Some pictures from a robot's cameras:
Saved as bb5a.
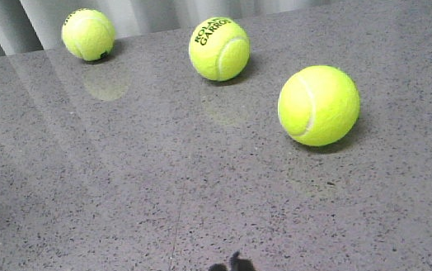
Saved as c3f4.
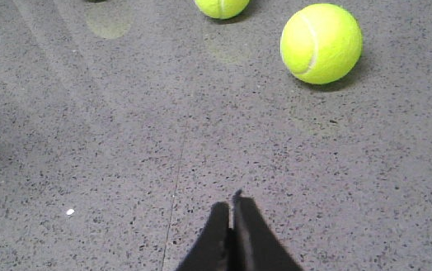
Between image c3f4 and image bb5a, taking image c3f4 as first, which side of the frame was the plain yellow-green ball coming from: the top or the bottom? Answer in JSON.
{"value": "the top"}
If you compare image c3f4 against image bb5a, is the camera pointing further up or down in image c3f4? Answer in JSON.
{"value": "down"}
